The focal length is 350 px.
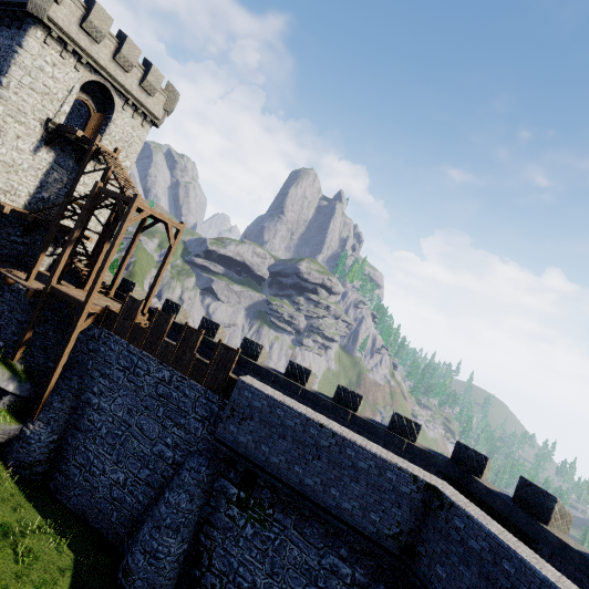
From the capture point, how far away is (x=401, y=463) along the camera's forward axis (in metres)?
12.9

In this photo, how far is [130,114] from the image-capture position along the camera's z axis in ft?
86.1

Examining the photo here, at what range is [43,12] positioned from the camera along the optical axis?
18.9 m

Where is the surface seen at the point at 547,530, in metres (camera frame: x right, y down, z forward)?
(8.56, 7.98, 12.56)

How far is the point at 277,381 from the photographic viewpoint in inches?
736

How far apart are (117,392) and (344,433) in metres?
11.2

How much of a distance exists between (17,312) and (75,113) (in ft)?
63.0

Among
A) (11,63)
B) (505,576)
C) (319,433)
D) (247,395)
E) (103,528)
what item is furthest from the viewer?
(11,63)

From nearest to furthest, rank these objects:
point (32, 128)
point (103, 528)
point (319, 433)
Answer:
point (319, 433)
point (103, 528)
point (32, 128)

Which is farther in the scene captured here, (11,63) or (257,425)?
(11,63)

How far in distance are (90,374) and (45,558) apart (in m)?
7.42

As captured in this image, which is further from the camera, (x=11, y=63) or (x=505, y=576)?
(x=11, y=63)

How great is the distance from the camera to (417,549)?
1194cm

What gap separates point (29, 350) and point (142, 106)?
19.2 m

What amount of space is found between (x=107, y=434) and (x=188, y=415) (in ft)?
15.0

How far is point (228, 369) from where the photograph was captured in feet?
51.6

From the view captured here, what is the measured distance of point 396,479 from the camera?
1259 cm

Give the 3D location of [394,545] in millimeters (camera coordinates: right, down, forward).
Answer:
(3323, 8325, 12308)

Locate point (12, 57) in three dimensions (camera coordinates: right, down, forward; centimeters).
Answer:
(-1597, -1346, 1917)

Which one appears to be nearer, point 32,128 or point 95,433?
point 95,433

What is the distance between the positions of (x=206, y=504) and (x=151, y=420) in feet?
14.5

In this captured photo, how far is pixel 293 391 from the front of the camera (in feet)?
60.2

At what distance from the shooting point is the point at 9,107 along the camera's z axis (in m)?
19.7
